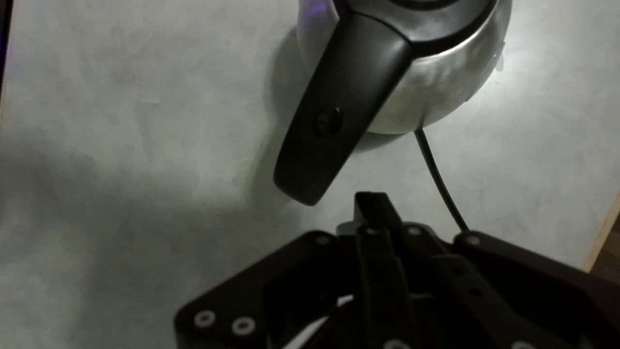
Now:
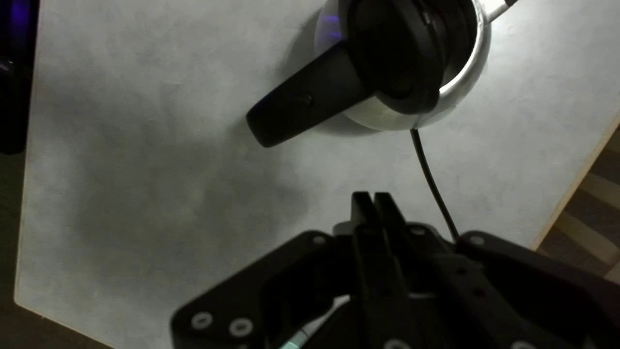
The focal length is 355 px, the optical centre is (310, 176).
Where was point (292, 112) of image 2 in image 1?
moved
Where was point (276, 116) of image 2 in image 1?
moved
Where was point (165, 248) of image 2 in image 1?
[141, 295]
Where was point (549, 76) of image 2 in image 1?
[576, 68]
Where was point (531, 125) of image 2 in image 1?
[562, 126]
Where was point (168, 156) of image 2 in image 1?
[145, 185]
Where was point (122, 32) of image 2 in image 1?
[96, 50]
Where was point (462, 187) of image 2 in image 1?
[488, 204]
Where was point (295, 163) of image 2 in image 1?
hidden
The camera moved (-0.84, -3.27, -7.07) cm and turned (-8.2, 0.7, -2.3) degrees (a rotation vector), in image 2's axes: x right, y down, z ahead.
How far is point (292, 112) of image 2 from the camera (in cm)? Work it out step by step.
Same point in image 1: it moved, so can't triangulate
Depth by eye ≈ 24.7 cm
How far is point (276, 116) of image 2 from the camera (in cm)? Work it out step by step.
Same point in image 1: it moved, so can't triangulate
Depth by eye ≈ 25.4 cm
